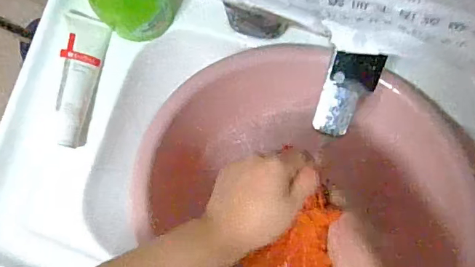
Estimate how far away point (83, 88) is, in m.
0.545
